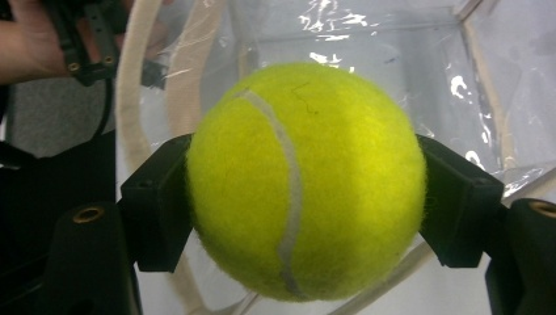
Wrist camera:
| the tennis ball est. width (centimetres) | 6.5 |
